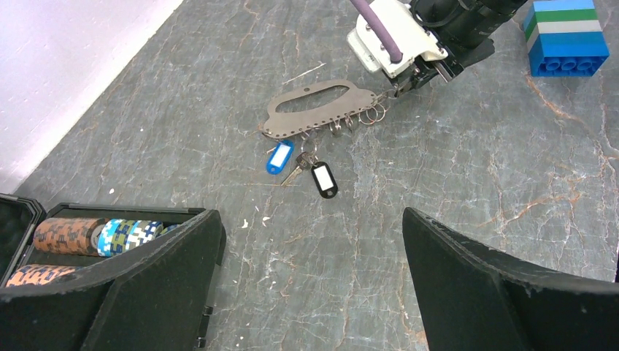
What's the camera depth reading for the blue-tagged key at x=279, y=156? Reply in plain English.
Depth: 0.393 meters.
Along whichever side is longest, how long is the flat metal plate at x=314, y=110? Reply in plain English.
It measures roughly 0.139 meters.
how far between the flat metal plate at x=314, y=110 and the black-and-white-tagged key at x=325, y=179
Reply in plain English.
roughly 0.104 meters
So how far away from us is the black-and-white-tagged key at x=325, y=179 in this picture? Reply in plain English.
Its depth is about 0.370 meters.
